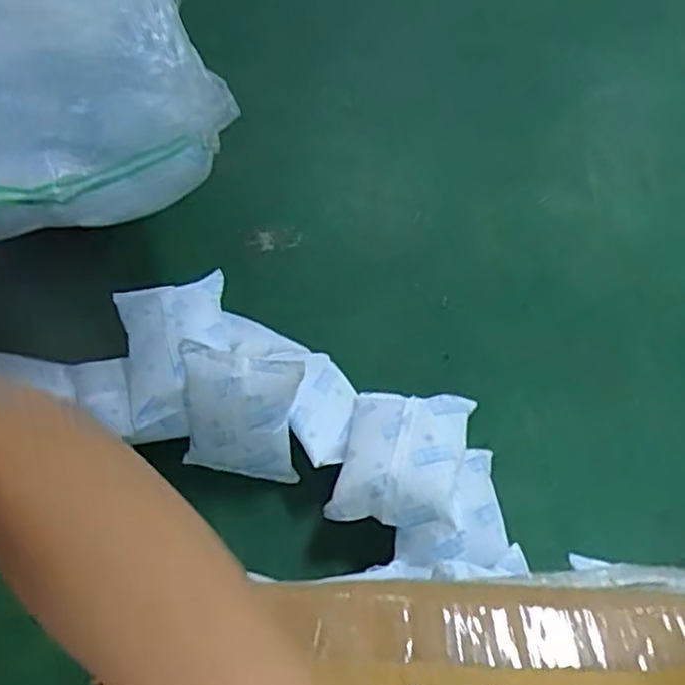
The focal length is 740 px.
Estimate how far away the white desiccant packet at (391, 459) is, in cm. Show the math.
Opposite edges: (325, 516), (475, 403)
Physical size ≈ 17.5 cm
Size in the image = √((475 - 325)² + (516 - 403)²) = 188 px
Distance = focal length · physical size / size in the image = 740 · 17.5 / 188 = 68.9 cm
